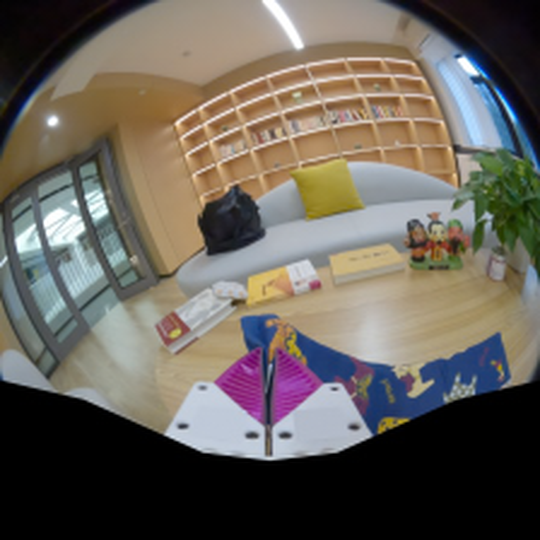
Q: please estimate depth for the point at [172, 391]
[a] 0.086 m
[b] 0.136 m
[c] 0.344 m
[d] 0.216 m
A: c
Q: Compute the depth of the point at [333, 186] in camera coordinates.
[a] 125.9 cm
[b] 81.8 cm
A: a
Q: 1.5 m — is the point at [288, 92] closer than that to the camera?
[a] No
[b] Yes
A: a
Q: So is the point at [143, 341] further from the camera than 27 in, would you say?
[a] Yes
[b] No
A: a
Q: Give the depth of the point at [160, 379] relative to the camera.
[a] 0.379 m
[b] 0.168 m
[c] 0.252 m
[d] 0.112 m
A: a
